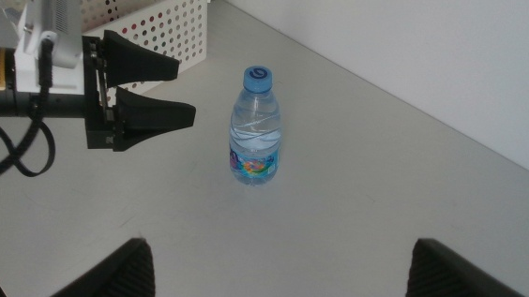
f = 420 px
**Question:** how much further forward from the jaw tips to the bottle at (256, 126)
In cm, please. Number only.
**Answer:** 35.2

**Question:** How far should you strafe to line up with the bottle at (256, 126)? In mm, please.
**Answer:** 11 to the left

